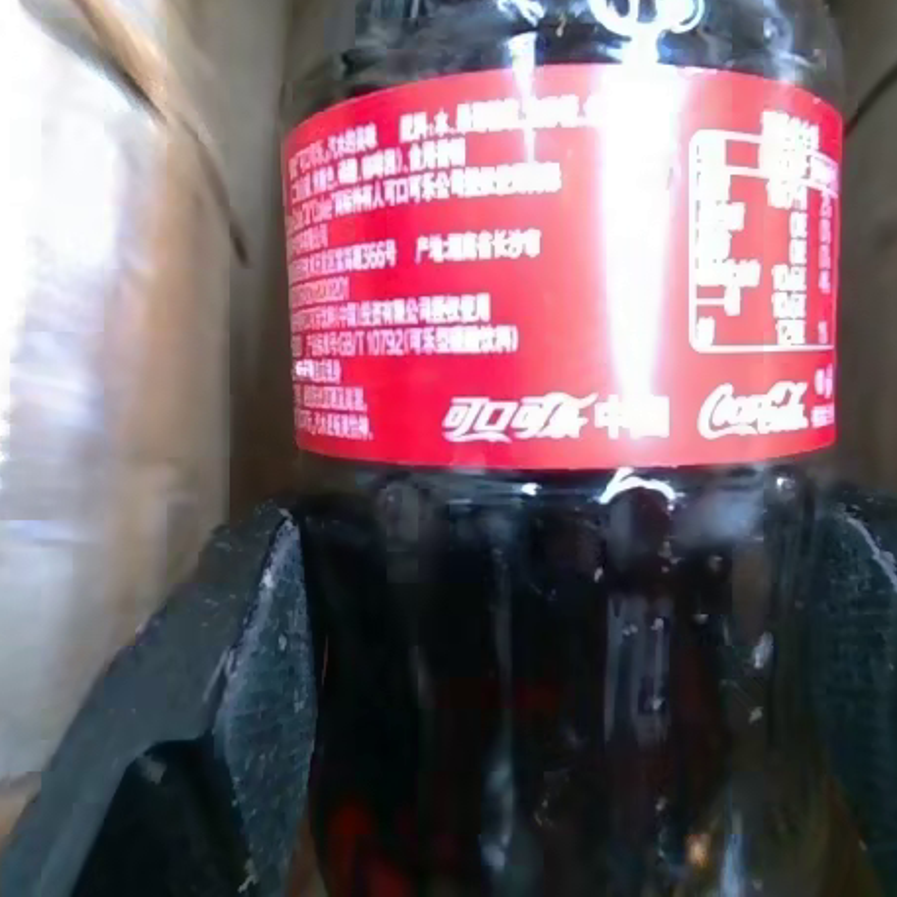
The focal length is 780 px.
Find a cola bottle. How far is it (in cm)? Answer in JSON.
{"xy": [562, 161], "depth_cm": 6.9}
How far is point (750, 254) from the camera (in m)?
0.073
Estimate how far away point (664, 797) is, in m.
0.076
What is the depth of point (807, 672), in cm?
8.4
